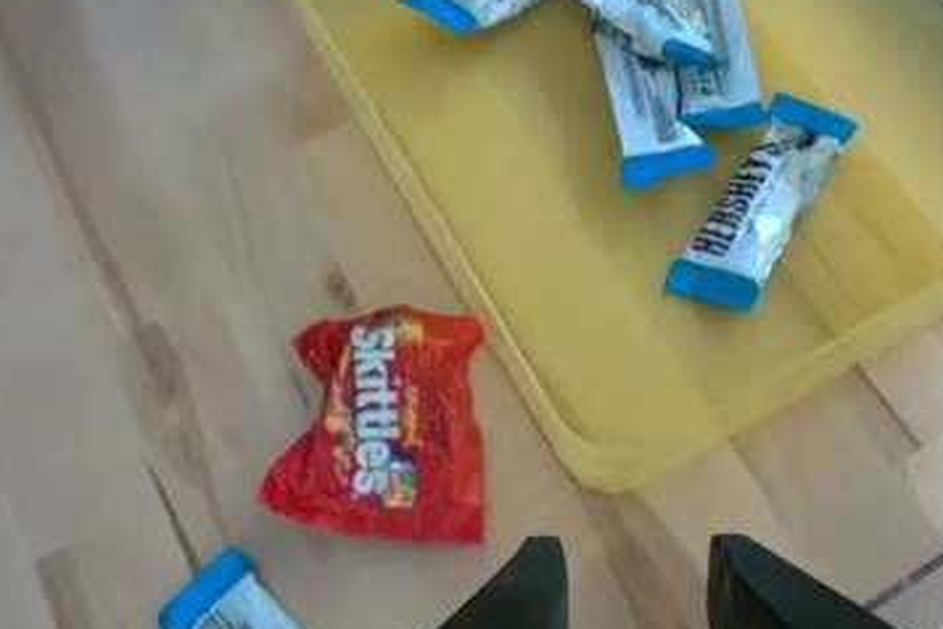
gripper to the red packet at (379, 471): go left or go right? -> Left.
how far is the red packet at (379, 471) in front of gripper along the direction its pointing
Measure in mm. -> Roughly 155 millimeters.
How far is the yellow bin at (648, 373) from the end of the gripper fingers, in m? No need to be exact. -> Roughly 0.20 meters.
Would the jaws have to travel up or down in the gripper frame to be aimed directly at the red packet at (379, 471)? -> Down.
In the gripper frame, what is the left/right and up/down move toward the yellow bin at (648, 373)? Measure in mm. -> Right by 14 millimeters, then down by 30 millimeters.
